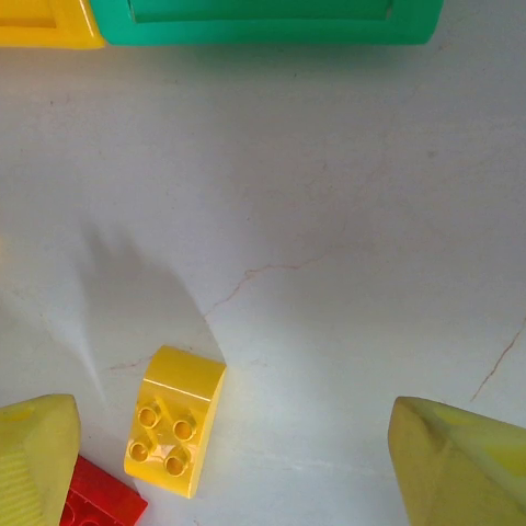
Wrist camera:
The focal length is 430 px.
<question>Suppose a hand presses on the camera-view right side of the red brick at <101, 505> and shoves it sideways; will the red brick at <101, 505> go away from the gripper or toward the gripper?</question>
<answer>away from the gripper</answer>
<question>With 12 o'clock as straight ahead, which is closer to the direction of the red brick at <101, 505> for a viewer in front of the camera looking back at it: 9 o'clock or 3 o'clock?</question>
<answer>3 o'clock</answer>
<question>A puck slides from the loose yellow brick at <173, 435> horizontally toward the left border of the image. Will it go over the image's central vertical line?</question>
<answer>no</answer>
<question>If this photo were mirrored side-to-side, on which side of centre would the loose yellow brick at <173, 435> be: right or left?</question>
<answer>right</answer>
